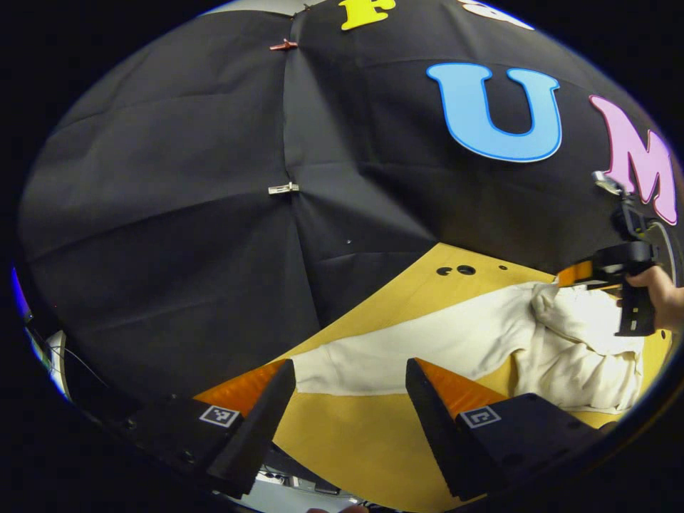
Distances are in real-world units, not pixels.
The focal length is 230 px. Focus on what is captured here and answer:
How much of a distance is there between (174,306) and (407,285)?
0.650 m

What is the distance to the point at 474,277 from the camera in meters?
0.511

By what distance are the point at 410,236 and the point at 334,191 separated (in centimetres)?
29.0

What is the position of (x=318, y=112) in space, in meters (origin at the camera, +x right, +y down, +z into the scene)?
(-0.080, -0.525, 0.596)

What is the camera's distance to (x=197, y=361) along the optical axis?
571 mm

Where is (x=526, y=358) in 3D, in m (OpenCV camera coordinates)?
(0.318, 0.199, 0.258)

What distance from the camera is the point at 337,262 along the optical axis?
757mm

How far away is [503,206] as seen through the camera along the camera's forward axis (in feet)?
1.520

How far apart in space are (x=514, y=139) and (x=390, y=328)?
1.801ft

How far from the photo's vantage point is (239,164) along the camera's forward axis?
0.549 m

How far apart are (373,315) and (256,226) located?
43.4 centimetres

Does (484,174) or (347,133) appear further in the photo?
(347,133)

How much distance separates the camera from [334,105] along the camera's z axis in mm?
587

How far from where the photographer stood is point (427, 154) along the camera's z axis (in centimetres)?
52.5

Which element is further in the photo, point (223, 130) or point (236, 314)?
point (236, 314)

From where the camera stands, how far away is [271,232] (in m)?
0.662

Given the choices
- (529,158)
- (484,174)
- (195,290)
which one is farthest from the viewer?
(195,290)

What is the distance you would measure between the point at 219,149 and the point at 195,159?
2.99 inches

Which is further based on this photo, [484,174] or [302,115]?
[302,115]

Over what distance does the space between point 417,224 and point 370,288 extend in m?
0.294

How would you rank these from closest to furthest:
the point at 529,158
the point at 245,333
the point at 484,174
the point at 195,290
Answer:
the point at 529,158 → the point at 484,174 → the point at 195,290 → the point at 245,333

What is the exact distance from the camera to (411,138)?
0.523 metres

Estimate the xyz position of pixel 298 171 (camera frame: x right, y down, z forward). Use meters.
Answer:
(-0.137, -0.299, 0.653)
